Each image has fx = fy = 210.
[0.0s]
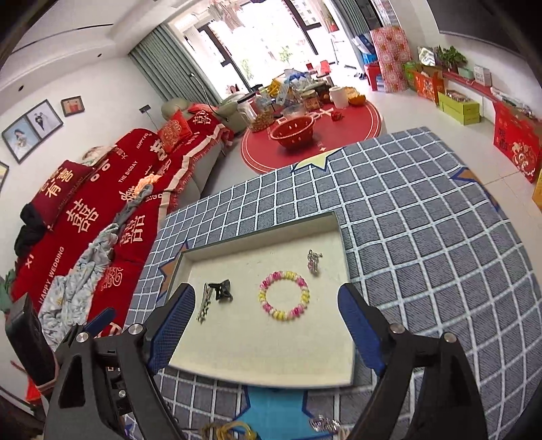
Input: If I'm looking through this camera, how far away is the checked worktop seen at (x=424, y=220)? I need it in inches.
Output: 8.7 inches
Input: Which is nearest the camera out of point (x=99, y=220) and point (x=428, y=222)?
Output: point (x=428, y=222)
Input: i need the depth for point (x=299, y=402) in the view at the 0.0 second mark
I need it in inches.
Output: 6.5 inches
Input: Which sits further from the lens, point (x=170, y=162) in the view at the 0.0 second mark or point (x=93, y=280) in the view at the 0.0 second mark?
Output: point (x=170, y=162) in the view at the 0.0 second mark
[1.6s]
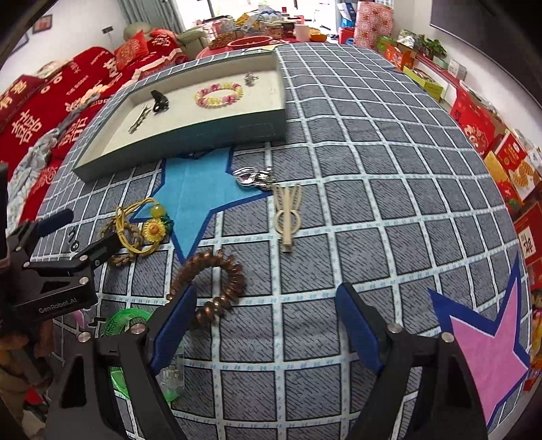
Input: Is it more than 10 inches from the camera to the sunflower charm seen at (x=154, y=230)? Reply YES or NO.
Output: NO
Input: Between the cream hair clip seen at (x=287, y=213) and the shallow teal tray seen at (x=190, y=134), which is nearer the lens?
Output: the cream hair clip
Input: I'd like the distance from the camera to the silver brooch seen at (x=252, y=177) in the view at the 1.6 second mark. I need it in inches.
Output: 6.4 inches
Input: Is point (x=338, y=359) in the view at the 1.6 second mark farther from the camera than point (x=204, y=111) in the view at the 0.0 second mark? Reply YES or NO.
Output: NO
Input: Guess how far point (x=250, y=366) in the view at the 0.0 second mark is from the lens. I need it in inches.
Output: 8.5 inches
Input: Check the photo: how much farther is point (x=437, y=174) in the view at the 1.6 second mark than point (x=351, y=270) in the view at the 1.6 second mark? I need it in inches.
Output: 0.9 inches
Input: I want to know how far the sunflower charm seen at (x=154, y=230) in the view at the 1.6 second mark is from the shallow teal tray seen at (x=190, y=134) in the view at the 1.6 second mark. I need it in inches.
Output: 3.7 inches
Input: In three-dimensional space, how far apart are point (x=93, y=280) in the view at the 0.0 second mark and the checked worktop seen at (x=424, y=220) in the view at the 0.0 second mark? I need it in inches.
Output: 54.4 inches
